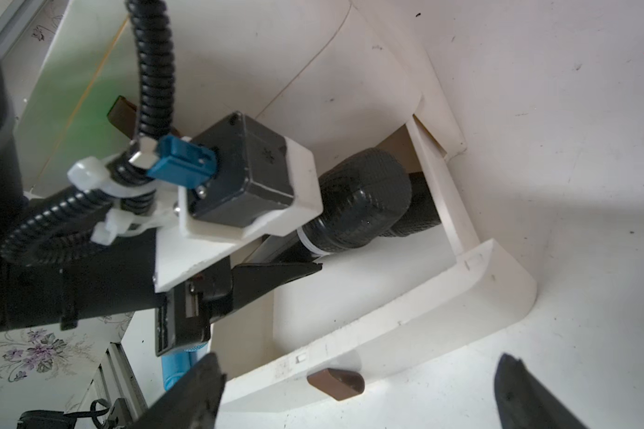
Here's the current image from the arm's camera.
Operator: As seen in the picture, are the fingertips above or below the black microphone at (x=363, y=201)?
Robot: below
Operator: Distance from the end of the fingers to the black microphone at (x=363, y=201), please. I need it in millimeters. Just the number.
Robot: 85
